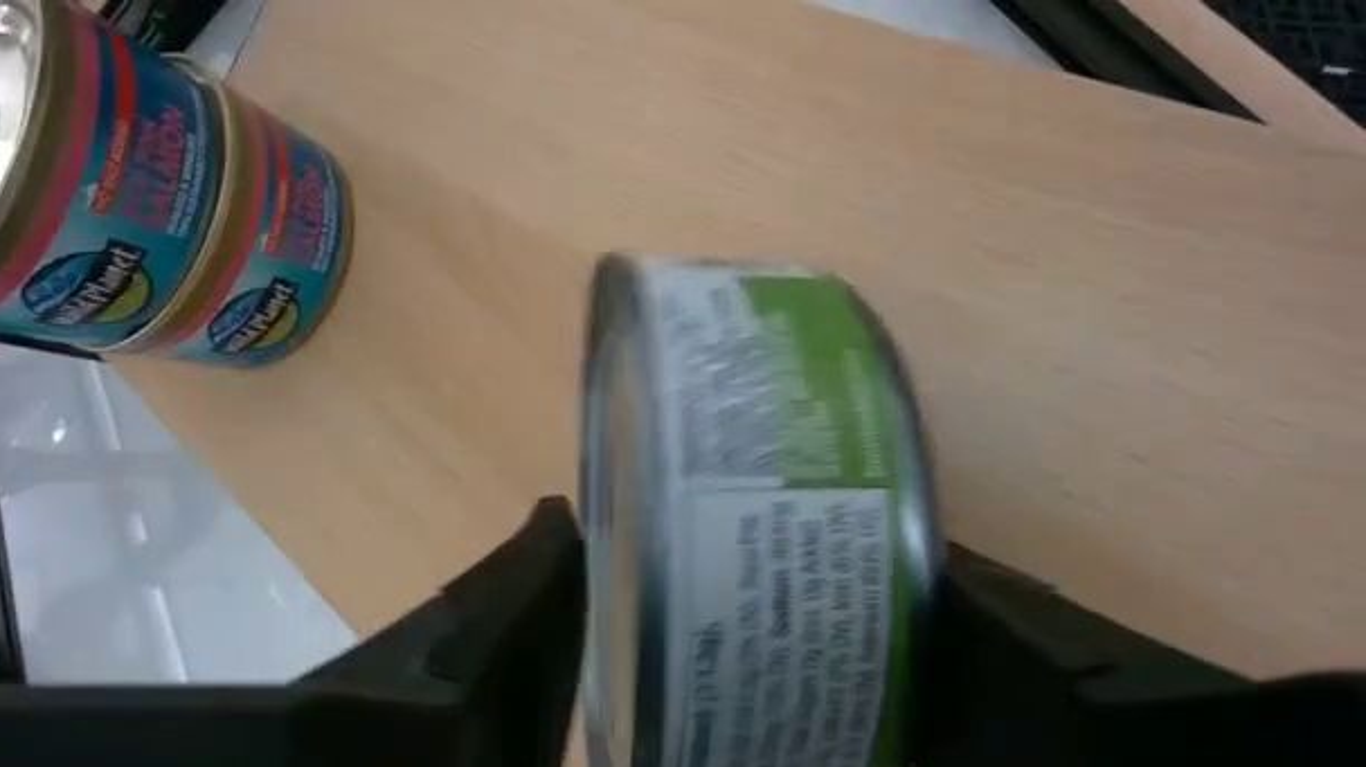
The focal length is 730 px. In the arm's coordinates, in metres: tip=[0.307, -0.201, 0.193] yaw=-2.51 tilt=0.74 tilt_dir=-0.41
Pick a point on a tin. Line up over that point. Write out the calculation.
Tin: pixel (759, 504)
Spot straight below the gripper: (723, 532)
Offset right in the picture ≈ 0.015 m
Offset up in the picture ≈ -0.001 m
Picture right, in the arm's axes = (cos(yaw), sin(yaw)) = (cos(-2.51), sin(-2.51)) = (-0.807, -0.590)
Picture up, in the arm's axes = (-sin(yaw), cos(yaw)) = (0.590, -0.807)
Move = offset right · picture right + offset up · picture up = 0.015 · (-0.807, -0.590) + (-0.001) · (0.590, -0.807) = (-0.013, -0.008) m
New position = tip + move = (0.307, -0.201) + (-0.013, -0.008) = (0.294, -0.209) m
Distance to move = √((-0.013)² + (-0.008)²) = 0.015 m
Already lined up (within 0.02 m)? 0.015 < 0.02, so yes
